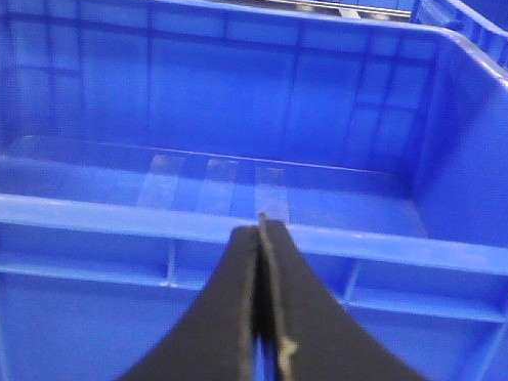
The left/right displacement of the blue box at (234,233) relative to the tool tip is 0.6cm to the left.
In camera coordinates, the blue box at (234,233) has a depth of 10.7cm.
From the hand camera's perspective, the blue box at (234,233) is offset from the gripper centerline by 1.2cm up.
